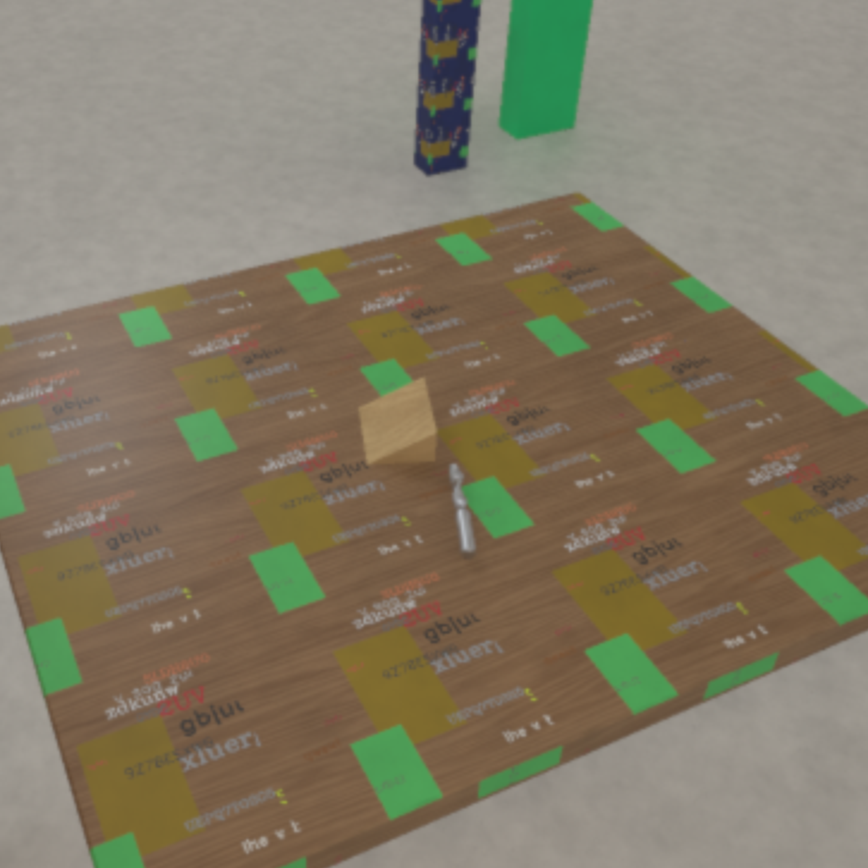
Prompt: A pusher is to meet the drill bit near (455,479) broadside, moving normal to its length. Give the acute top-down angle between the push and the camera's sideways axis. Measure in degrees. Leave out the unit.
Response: 8

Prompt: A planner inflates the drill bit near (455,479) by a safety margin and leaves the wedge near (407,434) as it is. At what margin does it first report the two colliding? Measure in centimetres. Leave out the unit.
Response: 2

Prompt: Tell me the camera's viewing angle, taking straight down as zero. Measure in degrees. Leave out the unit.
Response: 50

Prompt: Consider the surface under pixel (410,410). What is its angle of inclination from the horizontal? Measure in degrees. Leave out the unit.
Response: 29

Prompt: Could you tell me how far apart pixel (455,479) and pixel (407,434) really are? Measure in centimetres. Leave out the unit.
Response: 6

